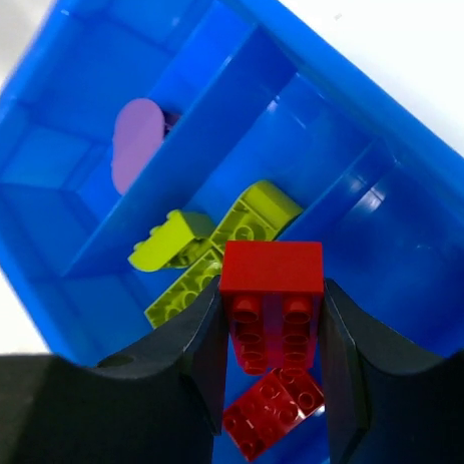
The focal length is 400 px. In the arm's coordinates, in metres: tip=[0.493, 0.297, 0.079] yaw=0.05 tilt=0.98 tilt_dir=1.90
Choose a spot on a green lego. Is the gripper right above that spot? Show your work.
Green lego: at (176, 244)
Where the gripper would land: (273, 285)
Gap right in the picture ≈ -0.082 m
Gap up in the picture ≈ 0.018 m
Picture right, in the arm's axes = (cos(yaw), sin(yaw)) = (cos(0.05), sin(0.05)) = (0.999, 0.050)
Picture up, in the arm's axes = (-sin(yaw), cos(yaw)) = (-0.050, 0.999)
Move = gap right · picture right + gap up · picture up = -0.082 · (0.999, 0.050) + 0.018 · (-0.050, 0.999) = (-0.083, 0.014) m
New position = tip + move = (0.493, 0.297) + (-0.083, 0.014) = (0.410, 0.311) m
Distance to move = √((-0.083)² + 0.014²) = 0.084 m
Lined up (within 0.02 m)? 0.084 ≥ 0.02, so no
